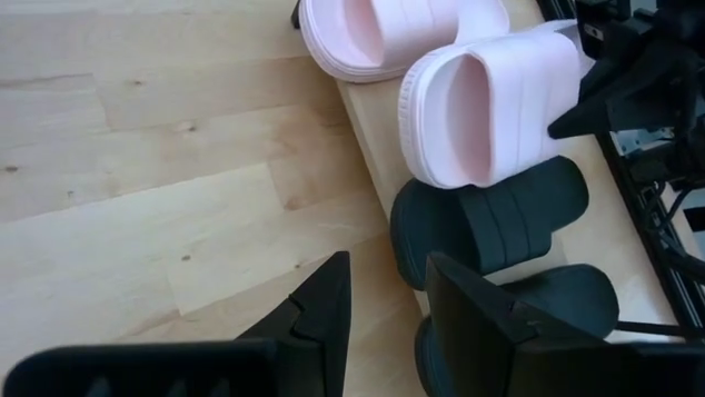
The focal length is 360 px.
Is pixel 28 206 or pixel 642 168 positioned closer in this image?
pixel 28 206

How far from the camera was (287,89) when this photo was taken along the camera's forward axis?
332 mm

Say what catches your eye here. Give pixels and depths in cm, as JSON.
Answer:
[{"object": "table", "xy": [142, 199], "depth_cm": 25.5}]

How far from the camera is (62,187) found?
0.774ft

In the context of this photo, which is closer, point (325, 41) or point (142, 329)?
point (142, 329)

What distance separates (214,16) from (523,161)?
28.4 cm

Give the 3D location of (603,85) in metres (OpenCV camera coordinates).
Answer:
(0.166, -0.075, 0.234)

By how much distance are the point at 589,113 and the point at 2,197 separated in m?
0.37

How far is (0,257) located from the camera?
21.3 centimetres

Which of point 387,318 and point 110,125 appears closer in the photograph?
point 110,125

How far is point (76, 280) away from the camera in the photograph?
0.742ft

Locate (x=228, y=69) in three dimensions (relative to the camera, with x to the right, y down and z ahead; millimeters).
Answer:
(-107, -111, 310)

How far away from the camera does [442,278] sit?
0.09 m

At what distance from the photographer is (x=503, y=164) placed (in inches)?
9.48

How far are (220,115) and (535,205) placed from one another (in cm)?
26.9

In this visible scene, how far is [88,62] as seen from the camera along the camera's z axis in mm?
261

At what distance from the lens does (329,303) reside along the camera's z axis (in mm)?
73

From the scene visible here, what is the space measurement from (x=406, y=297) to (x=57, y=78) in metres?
0.32
